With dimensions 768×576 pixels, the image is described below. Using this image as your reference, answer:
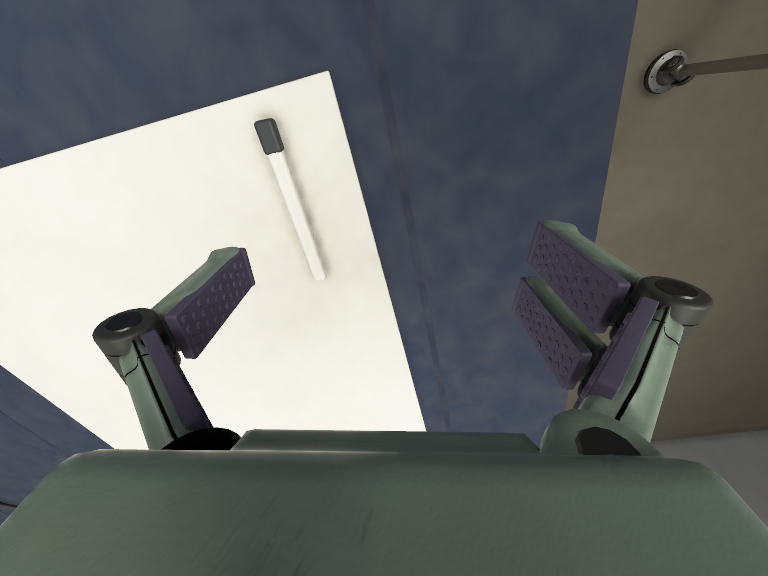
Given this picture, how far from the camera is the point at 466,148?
9.32 inches

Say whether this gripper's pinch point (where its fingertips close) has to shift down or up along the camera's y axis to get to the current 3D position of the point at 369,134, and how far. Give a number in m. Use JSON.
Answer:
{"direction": "up", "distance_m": 0.113}

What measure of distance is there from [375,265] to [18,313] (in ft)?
1.357

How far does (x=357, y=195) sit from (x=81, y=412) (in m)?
0.536

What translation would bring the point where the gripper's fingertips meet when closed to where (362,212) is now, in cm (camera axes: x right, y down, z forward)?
(-2.1, -5.9, 13.4)

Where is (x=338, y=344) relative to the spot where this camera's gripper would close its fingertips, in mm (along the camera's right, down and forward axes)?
(-56, 78, 223)

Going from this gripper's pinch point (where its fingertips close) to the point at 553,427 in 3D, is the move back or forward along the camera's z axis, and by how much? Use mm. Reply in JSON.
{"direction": "back", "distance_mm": 88}

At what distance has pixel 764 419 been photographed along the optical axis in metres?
1.650

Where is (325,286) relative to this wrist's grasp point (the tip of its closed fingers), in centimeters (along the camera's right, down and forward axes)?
(-6.3, 0.8, 17.8)

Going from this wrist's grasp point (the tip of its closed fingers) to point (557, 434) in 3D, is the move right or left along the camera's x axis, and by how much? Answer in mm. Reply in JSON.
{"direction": "right", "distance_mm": 24}

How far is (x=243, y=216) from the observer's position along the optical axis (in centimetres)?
26.7

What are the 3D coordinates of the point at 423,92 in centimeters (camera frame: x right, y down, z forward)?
(2.9, -14.5, 21.7)

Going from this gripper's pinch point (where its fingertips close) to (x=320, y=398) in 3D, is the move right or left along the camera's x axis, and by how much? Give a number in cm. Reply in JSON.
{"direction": "left", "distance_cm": 9.1}

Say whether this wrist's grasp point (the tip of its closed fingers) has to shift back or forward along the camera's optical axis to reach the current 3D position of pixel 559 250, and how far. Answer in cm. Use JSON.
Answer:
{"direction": "back", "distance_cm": 2.8}

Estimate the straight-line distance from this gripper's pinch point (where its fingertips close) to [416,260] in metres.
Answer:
0.166

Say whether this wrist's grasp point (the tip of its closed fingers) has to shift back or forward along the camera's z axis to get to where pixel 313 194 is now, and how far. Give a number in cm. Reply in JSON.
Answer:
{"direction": "forward", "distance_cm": 12.5}

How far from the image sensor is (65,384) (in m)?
0.400

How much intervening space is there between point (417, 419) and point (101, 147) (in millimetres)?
462

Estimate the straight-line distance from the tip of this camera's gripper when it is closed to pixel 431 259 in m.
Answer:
0.170

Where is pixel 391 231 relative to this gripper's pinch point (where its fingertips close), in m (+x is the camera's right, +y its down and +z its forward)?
(0.006, -0.044, 0.146)
